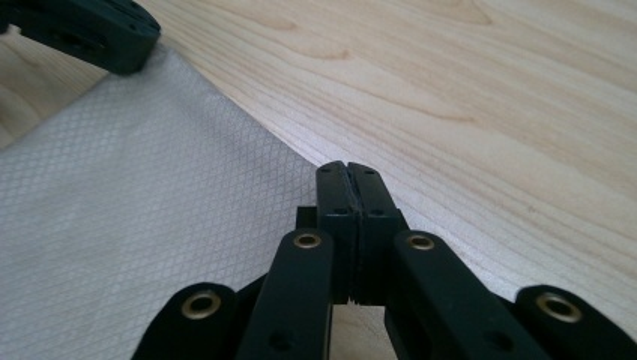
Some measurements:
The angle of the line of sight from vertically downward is 26 deg.
